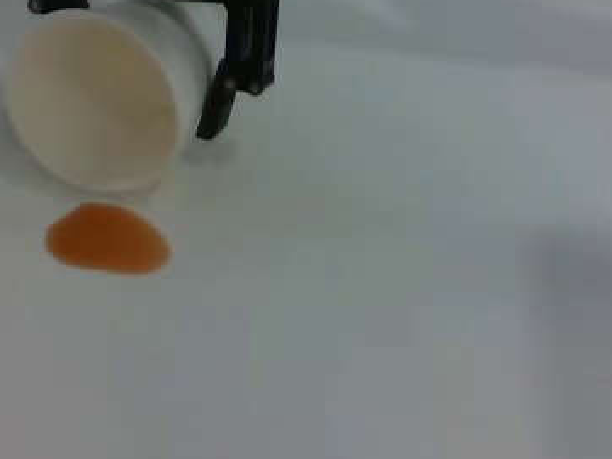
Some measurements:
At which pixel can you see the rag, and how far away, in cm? There isn't a rag in this view.
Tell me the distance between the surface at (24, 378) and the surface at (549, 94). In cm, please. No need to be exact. 32 cm
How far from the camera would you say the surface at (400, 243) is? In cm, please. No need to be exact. 41 cm
